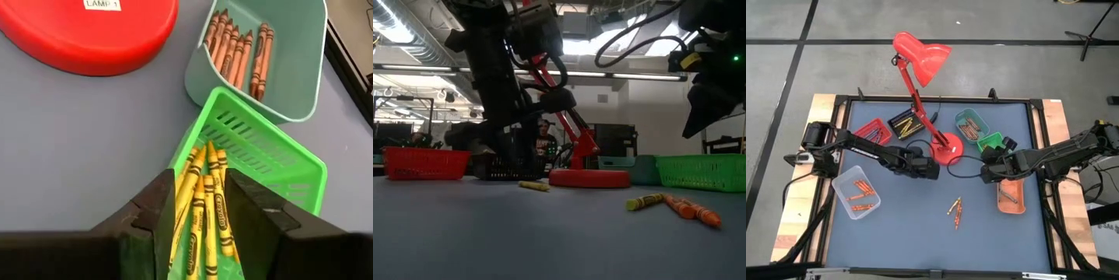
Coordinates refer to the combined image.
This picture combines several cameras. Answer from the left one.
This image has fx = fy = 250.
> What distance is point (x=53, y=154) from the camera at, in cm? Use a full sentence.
From the lens, point (x=53, y=154) is about 16.8 cm away.
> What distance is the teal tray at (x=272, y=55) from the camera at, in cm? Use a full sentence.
From the lens, the teal tray at (x=272, y=55) is about 27.4 cm away.
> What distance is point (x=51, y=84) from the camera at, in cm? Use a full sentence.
From the lens, point (x=51, y=84) is about 17.8 cm away.
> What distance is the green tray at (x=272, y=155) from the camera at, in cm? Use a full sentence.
From the lens, the green tray at (x=272, y=155) is about 20.6 cm away.
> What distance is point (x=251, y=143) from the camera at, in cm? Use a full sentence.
From the lens, point (x=251, y=143) is about 20.3 cm away.
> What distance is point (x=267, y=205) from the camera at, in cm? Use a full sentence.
From the lens, point (x=267, y=205) is about 7.1 cm away.
